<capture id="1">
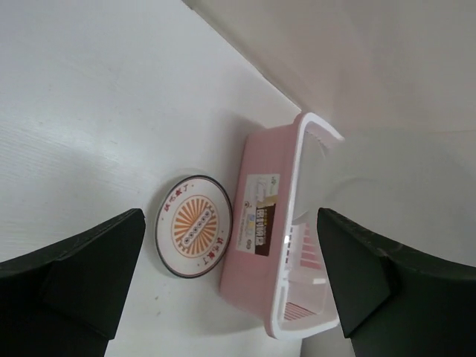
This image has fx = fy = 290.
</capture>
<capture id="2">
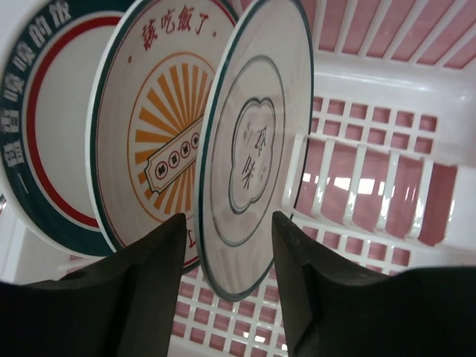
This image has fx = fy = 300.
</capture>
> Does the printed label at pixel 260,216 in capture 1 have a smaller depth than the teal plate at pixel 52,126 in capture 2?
no
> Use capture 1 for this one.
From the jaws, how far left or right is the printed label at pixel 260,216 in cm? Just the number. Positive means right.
4.4
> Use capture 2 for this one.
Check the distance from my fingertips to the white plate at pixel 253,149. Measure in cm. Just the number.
5.2
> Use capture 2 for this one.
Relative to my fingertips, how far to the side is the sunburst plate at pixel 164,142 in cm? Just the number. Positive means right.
-3.9
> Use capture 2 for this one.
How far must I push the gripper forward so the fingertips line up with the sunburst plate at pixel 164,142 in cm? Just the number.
4.9
